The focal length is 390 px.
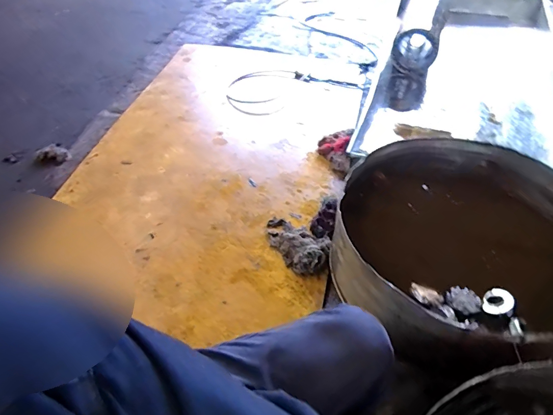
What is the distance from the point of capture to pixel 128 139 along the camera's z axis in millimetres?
1429

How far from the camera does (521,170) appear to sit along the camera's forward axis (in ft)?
2.933

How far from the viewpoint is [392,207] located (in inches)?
37.09

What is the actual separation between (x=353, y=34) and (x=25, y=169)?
1543 millimetres

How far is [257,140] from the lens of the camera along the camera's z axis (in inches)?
57.48

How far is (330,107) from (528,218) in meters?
0.864

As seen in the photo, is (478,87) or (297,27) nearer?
(478,87)

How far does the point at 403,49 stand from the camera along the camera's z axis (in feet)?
4.709

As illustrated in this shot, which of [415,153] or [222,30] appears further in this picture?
[222,30]

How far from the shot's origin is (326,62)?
1.774 meters

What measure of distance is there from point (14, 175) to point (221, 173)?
76.7 centimetres

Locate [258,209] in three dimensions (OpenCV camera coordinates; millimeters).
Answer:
(-59, 7, 1240)

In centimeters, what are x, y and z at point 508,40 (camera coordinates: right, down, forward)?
(94.9, -68.3, 158.9)

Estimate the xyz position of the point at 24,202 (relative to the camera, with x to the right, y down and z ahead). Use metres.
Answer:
(-0.909, -0.017, 1.401)

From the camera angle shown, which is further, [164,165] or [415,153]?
[164,165]

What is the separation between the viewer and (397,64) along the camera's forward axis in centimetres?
149.2

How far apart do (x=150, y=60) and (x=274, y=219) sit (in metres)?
1.099

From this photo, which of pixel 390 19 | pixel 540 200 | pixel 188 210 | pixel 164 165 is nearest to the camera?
pixel 540 200

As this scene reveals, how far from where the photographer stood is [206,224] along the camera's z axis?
121.1 cm

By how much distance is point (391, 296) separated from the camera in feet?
2.488

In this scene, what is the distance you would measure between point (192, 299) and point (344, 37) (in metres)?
1.481

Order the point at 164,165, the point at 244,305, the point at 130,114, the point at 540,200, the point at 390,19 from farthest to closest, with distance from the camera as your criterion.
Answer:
the point at 390,19 > the point at 130,114 > the point at 164,165 > the point at 244,305 > the point at 540,200

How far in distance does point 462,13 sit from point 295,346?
5.968ft
